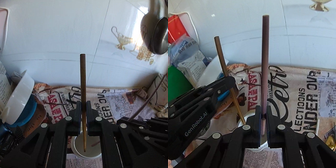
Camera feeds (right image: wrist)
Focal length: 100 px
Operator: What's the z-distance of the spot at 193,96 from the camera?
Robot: roughly 130 millimetres
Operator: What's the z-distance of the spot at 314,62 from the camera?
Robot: roughly 271 millimetres
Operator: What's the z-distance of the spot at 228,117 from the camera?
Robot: roughly 337 millimetres
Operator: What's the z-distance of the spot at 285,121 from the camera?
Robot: roughly 259 millimetres
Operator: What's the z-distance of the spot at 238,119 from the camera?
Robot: roughly 320 millimetres
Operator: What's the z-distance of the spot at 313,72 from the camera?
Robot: roughly 263 millimetres
